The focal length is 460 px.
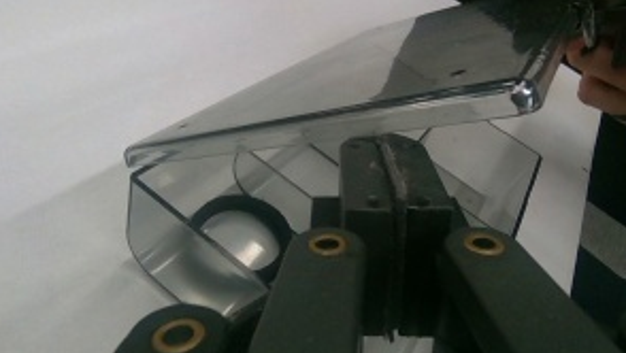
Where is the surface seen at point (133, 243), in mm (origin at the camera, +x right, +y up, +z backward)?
(-66, -25, -173)

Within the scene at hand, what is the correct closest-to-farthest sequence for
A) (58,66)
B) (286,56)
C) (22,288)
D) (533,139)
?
(22,288) < (58,66) < (286,56) < (533,139)

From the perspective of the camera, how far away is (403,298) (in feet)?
0.264

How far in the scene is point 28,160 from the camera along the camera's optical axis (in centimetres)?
19.5

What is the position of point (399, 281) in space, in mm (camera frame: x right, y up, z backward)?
(15, -18, -80)

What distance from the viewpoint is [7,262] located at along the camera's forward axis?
0.538 feet

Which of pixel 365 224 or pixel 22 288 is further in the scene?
pixel 22 288

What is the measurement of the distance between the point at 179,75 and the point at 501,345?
0.250 m

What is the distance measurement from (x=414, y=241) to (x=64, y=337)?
0.130 meters

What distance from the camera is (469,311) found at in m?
0.062

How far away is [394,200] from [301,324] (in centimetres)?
3.2

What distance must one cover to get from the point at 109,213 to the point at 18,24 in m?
0.138

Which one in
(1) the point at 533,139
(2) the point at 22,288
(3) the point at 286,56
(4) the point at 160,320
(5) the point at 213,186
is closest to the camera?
(4) the point at 160,320

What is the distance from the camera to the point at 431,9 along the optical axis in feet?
1.640

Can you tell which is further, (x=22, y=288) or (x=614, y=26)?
(x=614, y=26)

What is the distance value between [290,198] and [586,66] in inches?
8.37

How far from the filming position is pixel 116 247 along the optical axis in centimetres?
18.1

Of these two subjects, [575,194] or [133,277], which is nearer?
[133,277]

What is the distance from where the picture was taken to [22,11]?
260 mm

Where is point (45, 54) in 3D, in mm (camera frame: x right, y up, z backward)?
(-139, 64, -243)

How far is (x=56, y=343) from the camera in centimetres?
15.1

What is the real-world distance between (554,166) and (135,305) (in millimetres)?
309

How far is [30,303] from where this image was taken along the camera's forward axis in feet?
0.515
